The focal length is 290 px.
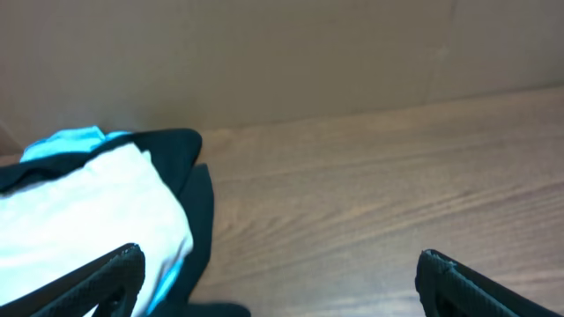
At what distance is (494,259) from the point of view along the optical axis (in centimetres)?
30.8

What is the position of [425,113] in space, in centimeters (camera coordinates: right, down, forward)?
(28.0, -9.1, 56.2)

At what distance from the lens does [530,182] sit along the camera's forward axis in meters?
0.392

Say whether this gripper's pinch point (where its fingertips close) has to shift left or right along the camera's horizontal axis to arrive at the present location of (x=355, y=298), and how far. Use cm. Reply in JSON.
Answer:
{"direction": "right", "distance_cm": 7.4}

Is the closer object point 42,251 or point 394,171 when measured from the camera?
point 42,251

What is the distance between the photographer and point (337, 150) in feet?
1.599

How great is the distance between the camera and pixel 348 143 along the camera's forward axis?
1.637ft

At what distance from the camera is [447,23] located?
490 mm

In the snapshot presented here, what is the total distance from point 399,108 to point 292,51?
10.03 inches

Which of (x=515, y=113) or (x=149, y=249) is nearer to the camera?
(x=149, y=249)

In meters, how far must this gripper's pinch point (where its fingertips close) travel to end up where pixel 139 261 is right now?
0.046

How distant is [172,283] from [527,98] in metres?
0.719

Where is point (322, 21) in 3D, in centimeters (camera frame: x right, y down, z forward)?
(6.3, -22.3, 46.2)

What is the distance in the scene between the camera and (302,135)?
53.4 centimetres

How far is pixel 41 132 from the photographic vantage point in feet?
1.759

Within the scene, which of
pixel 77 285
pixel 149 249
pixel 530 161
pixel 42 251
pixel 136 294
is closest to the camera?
pixel 77 285

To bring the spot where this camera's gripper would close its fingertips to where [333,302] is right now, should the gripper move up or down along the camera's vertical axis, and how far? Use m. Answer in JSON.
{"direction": "down", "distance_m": 0.110}

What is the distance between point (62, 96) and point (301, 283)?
511 mm

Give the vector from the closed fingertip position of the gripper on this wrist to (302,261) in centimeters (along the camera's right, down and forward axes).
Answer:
(2.3, 8.3, 23.1)

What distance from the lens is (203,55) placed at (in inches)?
18.72

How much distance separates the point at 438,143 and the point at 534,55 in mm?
298

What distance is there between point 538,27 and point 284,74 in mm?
472

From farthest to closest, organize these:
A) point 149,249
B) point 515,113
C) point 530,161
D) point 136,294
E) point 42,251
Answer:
point 515,113, point 530,161, point 42,251, point 149,249, point 136,294

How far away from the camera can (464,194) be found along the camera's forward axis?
386 mm

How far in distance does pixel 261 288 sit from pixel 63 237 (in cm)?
25.5

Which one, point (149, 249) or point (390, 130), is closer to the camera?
point (149, 249)

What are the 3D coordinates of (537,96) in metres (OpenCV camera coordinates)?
(0.519, -0.128, 0.578)
